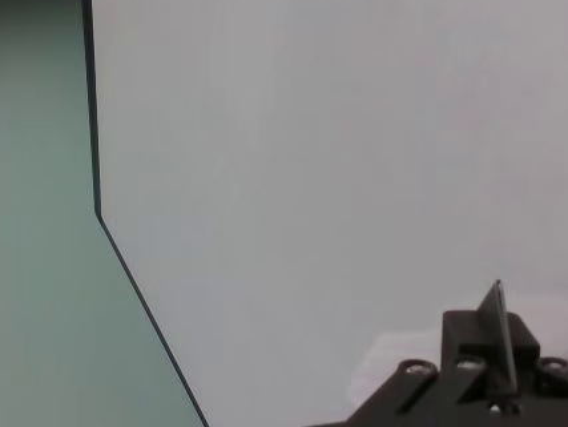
**How far apart are the point at (346, 238) and the point at (366, 136) in real space, point to point?**
~7cm.

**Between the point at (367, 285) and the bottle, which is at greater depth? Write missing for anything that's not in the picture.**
missing

